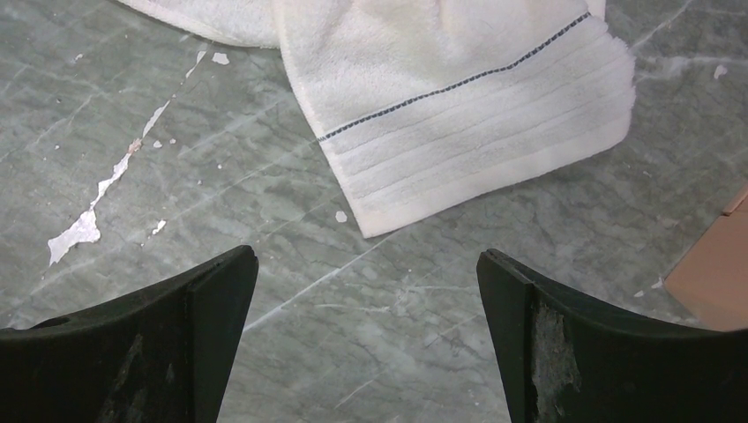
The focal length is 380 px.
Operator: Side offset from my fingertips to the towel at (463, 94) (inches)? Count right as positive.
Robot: 2.2
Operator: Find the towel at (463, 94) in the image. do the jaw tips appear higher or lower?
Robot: lower
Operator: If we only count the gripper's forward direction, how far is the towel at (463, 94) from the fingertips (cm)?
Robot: 11.9
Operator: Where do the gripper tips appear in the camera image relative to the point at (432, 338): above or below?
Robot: above
